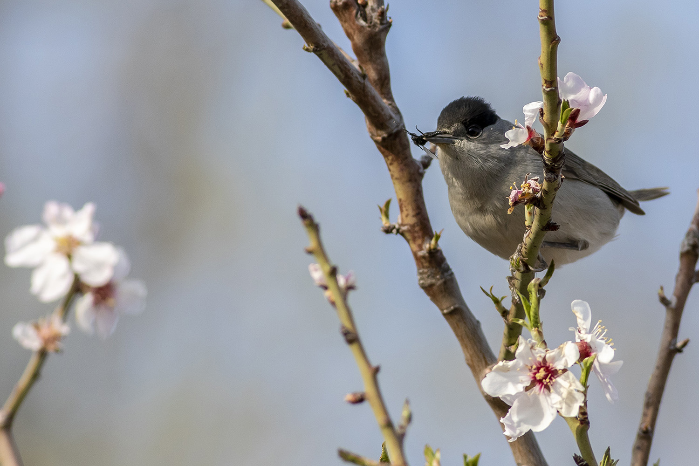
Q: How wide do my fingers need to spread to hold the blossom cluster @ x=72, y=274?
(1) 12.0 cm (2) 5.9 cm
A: 2
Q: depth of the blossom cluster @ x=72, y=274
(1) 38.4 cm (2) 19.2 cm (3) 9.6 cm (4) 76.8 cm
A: 1
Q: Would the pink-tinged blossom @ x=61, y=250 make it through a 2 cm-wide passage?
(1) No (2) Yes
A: 1
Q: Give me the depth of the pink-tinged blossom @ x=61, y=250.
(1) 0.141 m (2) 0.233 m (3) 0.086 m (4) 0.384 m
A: 4
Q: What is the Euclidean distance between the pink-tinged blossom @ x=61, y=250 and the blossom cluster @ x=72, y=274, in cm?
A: 1.1 cm
